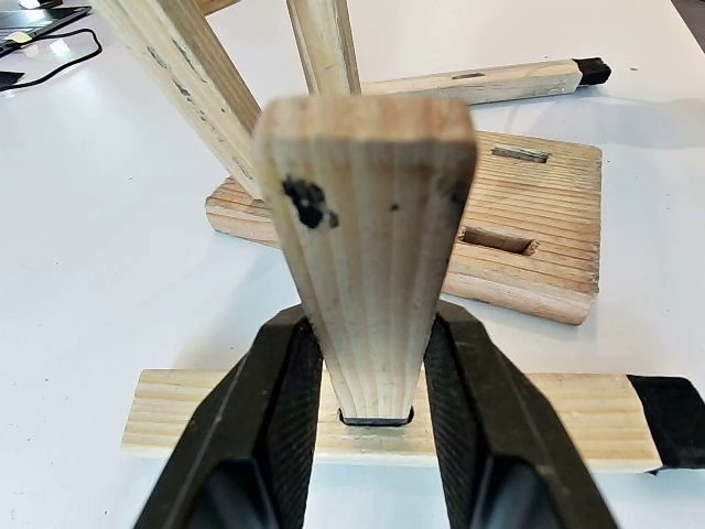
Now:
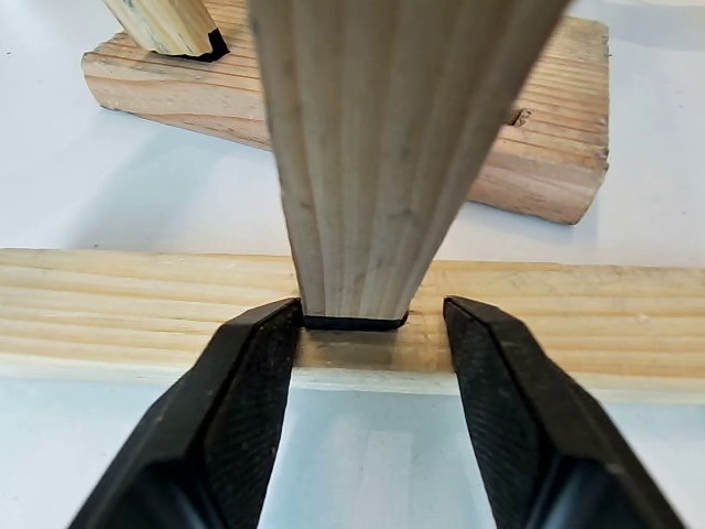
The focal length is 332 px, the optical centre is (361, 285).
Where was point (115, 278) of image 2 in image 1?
hidden
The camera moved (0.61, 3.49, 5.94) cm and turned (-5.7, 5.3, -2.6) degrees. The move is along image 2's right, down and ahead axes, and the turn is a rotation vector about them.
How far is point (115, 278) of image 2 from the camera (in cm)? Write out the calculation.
Same point in image 1: hidden, so can't triangulate
Estimated depth: about 11.0 cm
